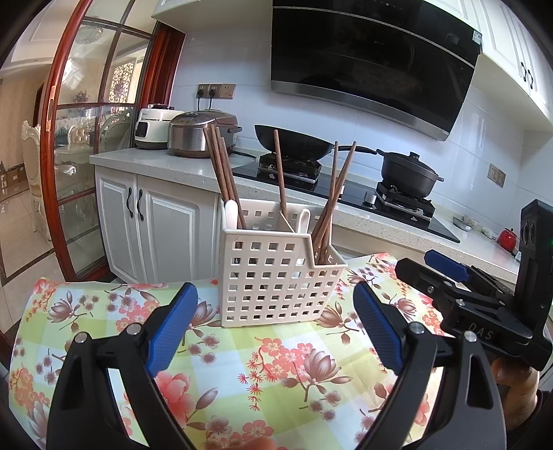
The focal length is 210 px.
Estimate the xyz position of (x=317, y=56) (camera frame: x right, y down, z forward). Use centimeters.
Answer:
(17.9, -72.6, 67.3)

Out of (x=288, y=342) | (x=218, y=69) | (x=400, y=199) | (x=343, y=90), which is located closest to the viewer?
(x=288, y=342)

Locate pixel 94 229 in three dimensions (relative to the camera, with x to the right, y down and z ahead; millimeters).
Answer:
(-1135, 9, 976)

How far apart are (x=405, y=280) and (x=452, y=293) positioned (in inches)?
1.73

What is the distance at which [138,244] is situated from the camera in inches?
31.17

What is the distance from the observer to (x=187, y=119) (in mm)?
736

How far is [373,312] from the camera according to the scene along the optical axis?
84 mm

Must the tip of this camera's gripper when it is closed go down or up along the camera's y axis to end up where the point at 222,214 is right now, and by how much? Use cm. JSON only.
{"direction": "up", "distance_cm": 4.8}

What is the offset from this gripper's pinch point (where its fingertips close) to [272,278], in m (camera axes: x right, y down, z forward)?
(-0.003, 0.019, 0.093)

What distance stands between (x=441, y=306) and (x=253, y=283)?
17.8 centimetres

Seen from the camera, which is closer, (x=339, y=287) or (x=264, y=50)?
(x=339, y=287)

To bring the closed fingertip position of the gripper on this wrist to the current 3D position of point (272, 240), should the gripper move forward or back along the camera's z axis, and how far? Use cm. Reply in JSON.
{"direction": "forward", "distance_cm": 6.9}

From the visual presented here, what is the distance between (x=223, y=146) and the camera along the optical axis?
233 mm

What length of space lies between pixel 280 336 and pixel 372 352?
13.5 centimetres

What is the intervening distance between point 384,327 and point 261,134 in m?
0.72

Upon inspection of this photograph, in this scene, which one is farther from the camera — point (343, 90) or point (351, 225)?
point (343, 90)

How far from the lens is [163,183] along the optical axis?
2.068 feet

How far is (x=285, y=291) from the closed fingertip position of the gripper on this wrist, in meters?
0.11

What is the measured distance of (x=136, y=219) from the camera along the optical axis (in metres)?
0.73

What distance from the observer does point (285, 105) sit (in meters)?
0.96

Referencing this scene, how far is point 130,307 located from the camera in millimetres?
228

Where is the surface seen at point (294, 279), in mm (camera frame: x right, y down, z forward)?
(21, 57, 232)

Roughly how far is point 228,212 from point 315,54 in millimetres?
874

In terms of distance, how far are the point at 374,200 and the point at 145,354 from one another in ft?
2.04

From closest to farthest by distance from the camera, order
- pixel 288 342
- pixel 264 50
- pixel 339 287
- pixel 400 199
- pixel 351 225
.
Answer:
pixel 288 342 < pixel 339 287 < pixel 351 225 < pixel 400 199 < pixel 264 50

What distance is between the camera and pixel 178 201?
2.110ft

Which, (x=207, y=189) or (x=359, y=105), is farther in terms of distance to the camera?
(x=359, y=105)
